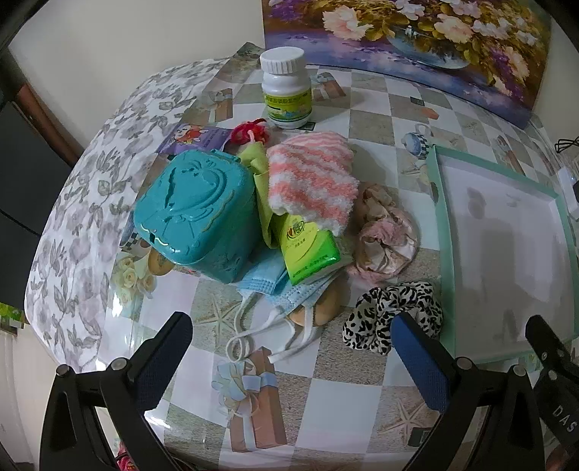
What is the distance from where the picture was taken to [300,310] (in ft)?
0.583

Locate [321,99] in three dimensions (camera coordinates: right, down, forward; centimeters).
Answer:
(4.9, -21.0, 31.1)

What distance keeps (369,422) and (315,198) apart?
0.624ft

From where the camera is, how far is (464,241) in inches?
7.87

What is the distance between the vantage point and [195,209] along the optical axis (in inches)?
5.55

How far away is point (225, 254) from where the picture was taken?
16.3 cm

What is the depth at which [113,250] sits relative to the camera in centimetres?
23.9

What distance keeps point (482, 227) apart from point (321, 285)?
0.208 metres

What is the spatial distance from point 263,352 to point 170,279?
12.0 centimetres

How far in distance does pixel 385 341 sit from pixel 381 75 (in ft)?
1.445

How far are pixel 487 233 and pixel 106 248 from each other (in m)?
0.481

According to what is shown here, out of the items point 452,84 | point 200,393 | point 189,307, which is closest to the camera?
point 200,393

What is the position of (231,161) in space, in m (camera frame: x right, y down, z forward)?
(-0.042, -0.054, 0.159)

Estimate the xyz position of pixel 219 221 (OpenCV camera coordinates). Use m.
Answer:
(-0.043, -0.009, 0.139)

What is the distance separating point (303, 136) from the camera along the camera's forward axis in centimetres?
22.1

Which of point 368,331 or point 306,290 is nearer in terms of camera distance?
point 368,331

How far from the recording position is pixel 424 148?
10.13 inches

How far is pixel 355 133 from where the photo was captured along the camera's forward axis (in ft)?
0.900

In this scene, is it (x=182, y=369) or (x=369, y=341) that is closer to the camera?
(x=369, y=341)

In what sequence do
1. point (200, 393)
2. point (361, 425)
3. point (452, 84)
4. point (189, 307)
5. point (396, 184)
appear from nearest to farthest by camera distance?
point (361, 425) → point (200, 393) → point (189, 307) → point (396, 184) → point (452, 84)

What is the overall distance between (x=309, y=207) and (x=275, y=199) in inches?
0.88

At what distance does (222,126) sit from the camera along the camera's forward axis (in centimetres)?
30.3

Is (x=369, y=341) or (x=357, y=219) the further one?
(x=357, y=219)
